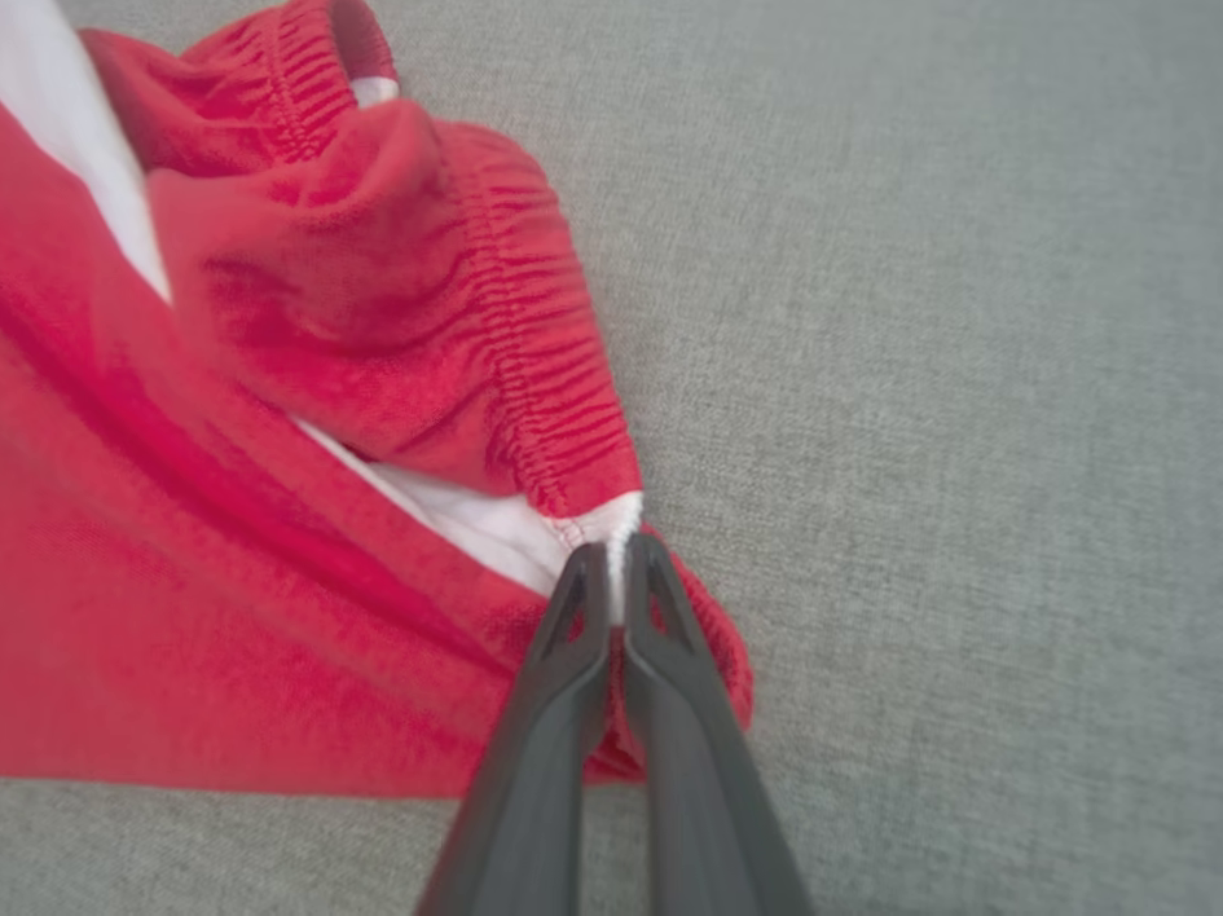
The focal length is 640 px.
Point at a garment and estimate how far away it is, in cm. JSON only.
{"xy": [209, 461], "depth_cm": 11.4}
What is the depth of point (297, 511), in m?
0.11
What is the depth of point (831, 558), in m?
0.11
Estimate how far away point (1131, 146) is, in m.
0.14
